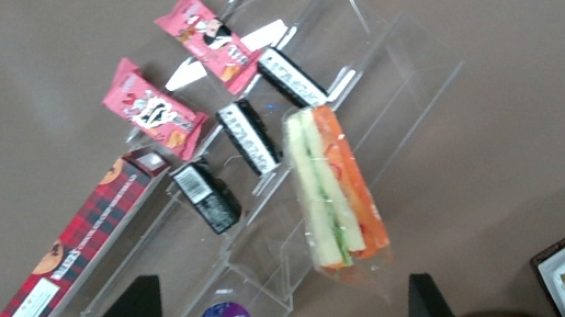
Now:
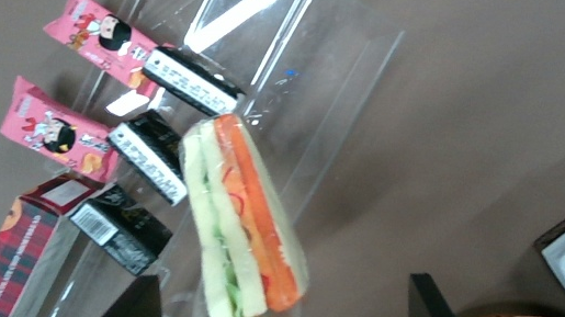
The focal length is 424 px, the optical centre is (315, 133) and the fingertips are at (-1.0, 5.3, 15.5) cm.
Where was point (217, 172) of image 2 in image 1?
[318, 147]
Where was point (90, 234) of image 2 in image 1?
[187, 192]
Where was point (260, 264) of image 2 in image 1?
[358, 216]
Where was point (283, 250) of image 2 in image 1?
[374, 208]
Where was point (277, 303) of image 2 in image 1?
[371, 245]
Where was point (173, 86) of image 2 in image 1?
[279, 79]
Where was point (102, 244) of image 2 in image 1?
[196, 202]
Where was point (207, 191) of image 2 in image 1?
[311, 160]
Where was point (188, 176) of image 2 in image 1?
[293, 147]
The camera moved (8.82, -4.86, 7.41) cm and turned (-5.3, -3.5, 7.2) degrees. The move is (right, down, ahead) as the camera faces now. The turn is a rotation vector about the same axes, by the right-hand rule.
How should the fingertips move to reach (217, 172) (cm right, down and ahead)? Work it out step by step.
In image 1: (318, 147)
Lens distortion: small
Corrected for the turn = (318, 147) rotated by (5.3, 3.5, -7.2) degrees = (343, 106)
Disparity in x = 343 - 217 = 126 px
Pixels from centre = 343 - 315 = 28 px
Depth = (focal length * move right - pixels from centre * move ahead) / disparity = (424 * 8.82 - 28 * 7.41) / 126 = (3739.68 - 207.48) / 126 = 3532.2 / 126 = 28.0 cm
Right of the camera = (x - centre x) * depth / focal length = (217 - 315) * 28.0 / 424 = -6.5 cm
Down from the camera = (y - centre y) * depth / focal length = (172 - 133) * 28.0 / 424 = 2.6 cm
Offset = (right, down, depth) - fingertips = (-6.5, 2.6, 28.0) - (-1.0, 5.3, 15.5) = (-5.5, -2.7, 12.5) cm
Between the fingers? no
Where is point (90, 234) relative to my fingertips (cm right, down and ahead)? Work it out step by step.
In image 1: (187, 192)
Lens distortion: small
Corrected for the turn = (187, 192) rotated by (5.3, 3.5, -7.2) degrees = (222, 165)
Disparity in x = 222 - 90 = 132 px
Pixels from centre = 222 - 315 = -93 px
Depth = (focal length * move right - pixels from centre * move ahead) / disparity = (424 * 8.82 - (-93) * 7.41) / 132 = (3739.68 - (-689.13)) / 132 = 4428.81 / 132 = 33.6 cm
Right of the camera: about -18.0 cm
Down from the camera: about 8.1 cm
Offset = (right, down, depth) - fingertips = (-18.0, 8.1, 33.6) - (-1.0, 5.3, 15.5) = (-17.0, 2.8, 18.1) cm
Between the fingers? no
